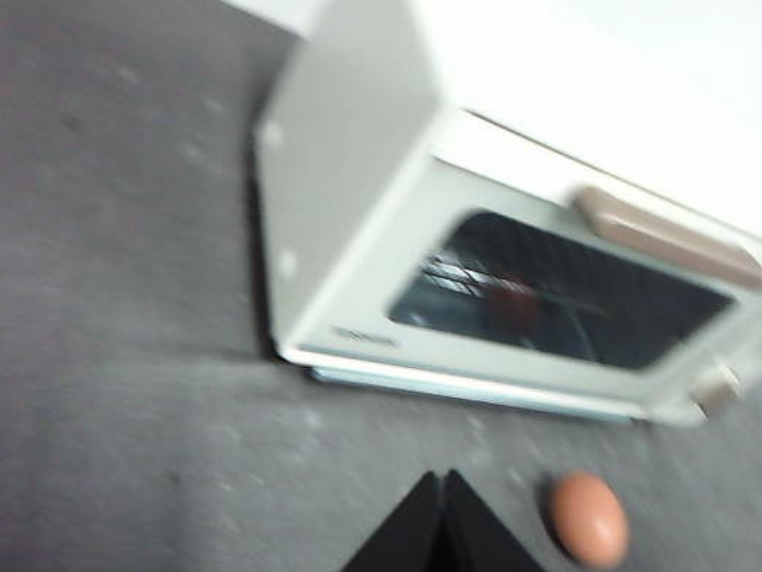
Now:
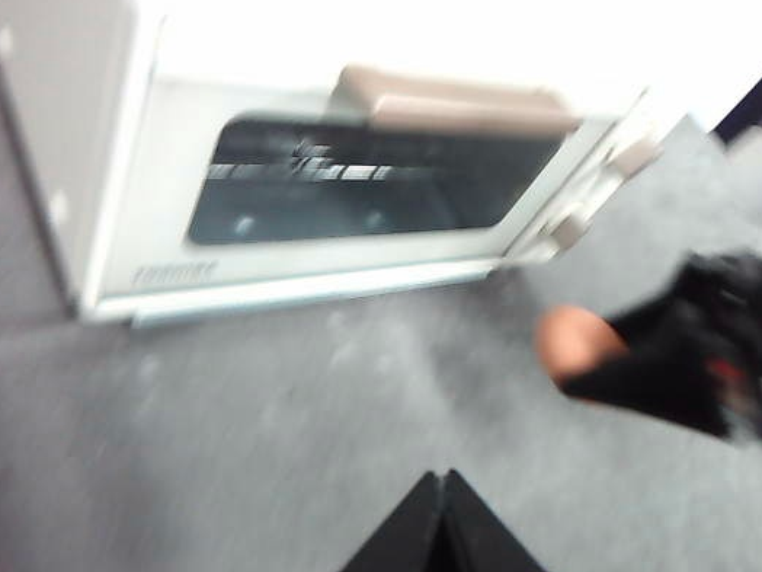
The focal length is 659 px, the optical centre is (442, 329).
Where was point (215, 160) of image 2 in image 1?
[442, 246]
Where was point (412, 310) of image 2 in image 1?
[546, 434]
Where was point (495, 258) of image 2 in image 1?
[632, 403]
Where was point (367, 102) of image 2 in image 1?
[596, 218]
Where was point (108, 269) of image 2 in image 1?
[314, 320]
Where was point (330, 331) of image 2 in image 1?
[472, 431]
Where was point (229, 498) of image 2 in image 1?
hidden
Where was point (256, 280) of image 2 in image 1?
[422, 365]
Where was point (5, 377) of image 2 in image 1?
[194, 395]
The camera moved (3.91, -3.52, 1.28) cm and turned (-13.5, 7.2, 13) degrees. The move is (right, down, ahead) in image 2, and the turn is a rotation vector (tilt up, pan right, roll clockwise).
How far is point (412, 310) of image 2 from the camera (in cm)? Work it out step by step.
Same point in image 1: (546, 434)
Lens distortion: small
Corrected for the turn = (546, 434) rotated by (13.5, -7.2, -13) degrees = (465, 262)
Shift in x = 465 - 412 = 53 px
Pixels from centre = 465 - 442 = 23 px
Depth = (focal length × move right - pixels from centre × move ahead) / shift = (659 × 3.91 - 23 × 1.28) / 53 = (2576.69 - 29.44) / 53 = 2547.25 / 53 = 48.1 cm
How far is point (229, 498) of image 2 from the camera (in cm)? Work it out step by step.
Same point in image 1: hidden, so can't triangulate
Depth by eye ≈ 33.9 cm
